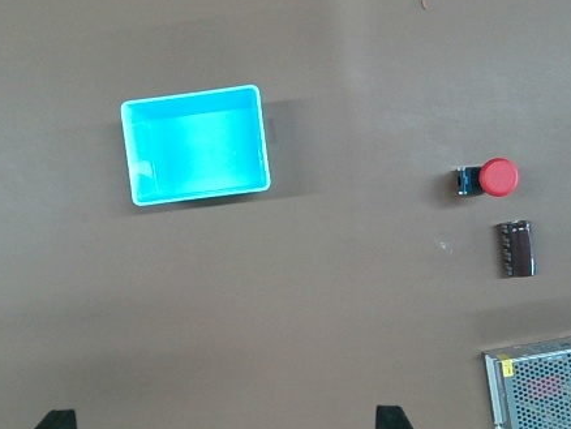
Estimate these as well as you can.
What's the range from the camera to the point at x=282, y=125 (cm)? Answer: Roughly 58.5 centimetres
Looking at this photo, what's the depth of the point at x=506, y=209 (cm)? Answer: Roughly 59.0 centimetres
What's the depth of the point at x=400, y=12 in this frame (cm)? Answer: Roughly 58.3 centimetres
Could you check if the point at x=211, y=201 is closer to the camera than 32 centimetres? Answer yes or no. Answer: No
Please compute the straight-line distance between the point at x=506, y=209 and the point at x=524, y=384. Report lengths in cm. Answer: Roughly 19.5 centimetres
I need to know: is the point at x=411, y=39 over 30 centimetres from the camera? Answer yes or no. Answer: Yes
